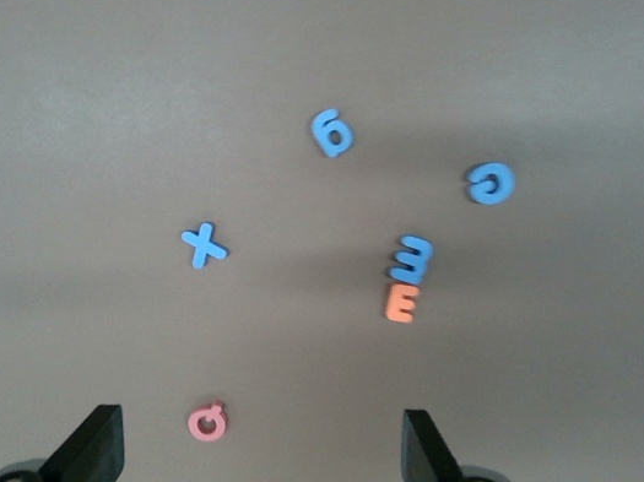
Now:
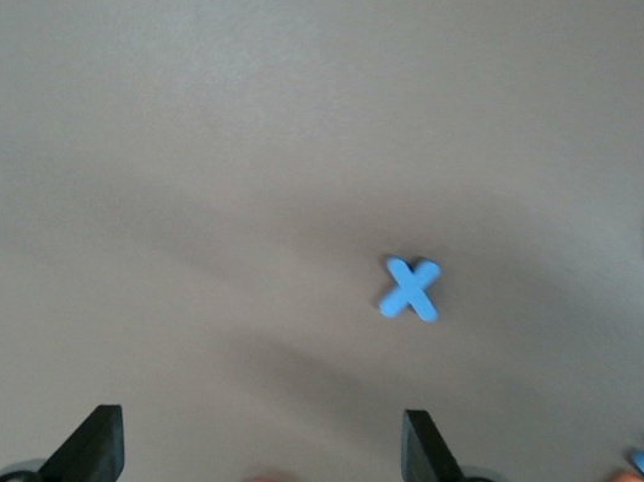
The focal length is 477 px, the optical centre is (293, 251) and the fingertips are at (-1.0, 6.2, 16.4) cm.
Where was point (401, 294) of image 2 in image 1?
[199, 251]
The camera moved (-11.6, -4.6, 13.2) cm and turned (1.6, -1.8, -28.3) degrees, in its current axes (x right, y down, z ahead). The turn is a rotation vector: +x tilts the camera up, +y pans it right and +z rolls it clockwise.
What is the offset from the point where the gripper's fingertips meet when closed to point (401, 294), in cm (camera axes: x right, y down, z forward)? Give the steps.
Same point in image 1: (199, 251)
Lens distortion: small
With the camera's turn undone = (199, 251) rotated by (-1.6, 1.8, 28.3) degrees = (222, 223)
Disparity in x = 222 - 401 = -179 px
Pixels from centre = 222 - 293 = -71 px
Depth = (focal length * move right - pixels from centre * move ahead) / disparity = (477 * (-11.6) - (-71) * 13.2) / (-179) = (-5533.2 - (-937.2)) / (-179) = -4596 / (-179) = 25.7 cm
Right of the camera = (x - centre x) * depth / focal length = (401 - 293) * 25.7 / 477 = 5.8 cm
Down from the camera = (y - centre y) * depth / focal length = (294 - 251) * 25.7 / 477 = 2.3 cm
Offset = (right, down, depth) - fingertips = (5.8, 2.3, 25.7) - (-1.0, 6.2, 16.4) = (6.8, -3.9, 9.3) cm
Between the fingers? no
